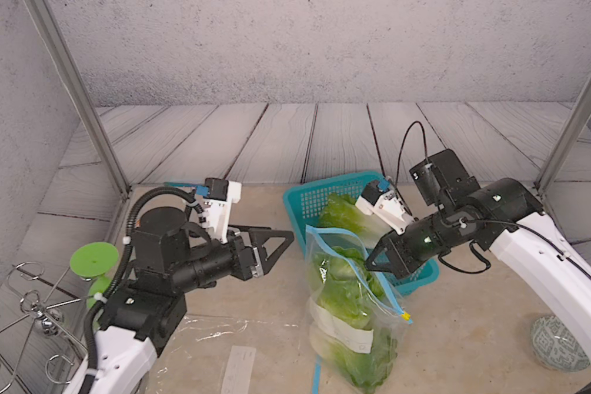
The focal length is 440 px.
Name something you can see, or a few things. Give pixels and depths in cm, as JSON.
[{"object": "metal wire cup rack", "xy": [42, 308], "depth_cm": 64.8}]
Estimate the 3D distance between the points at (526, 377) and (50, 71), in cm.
118.2
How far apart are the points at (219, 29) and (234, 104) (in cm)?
18.6
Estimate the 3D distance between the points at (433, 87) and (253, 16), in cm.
44.4
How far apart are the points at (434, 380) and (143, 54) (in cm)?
92.8
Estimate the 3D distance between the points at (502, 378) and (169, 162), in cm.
96.3
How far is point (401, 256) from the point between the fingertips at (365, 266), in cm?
10.7
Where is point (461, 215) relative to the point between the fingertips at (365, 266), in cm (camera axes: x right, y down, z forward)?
9.1, -8.3, -20.0
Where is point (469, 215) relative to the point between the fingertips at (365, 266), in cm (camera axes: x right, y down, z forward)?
9.6, -8.3, -21.1
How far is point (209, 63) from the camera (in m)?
1.00
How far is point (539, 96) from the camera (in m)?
1.07
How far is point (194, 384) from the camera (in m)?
0.88
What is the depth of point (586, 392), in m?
0.47
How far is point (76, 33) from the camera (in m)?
0.94
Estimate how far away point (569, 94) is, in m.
1.06
